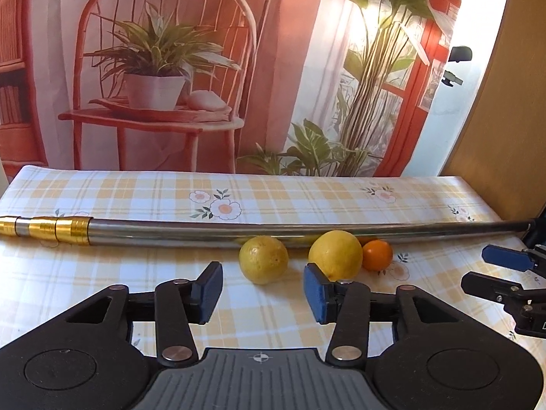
**Question:** Quick one: in the image, is the small lemon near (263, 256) right of the small orange near (377, 251) or left of it?
**Answer:** left

**Question:** If the gripper fingers can only open to 6.9 centimeters, is the small lemon narrow enough to fit between them?
**Answer:** yes

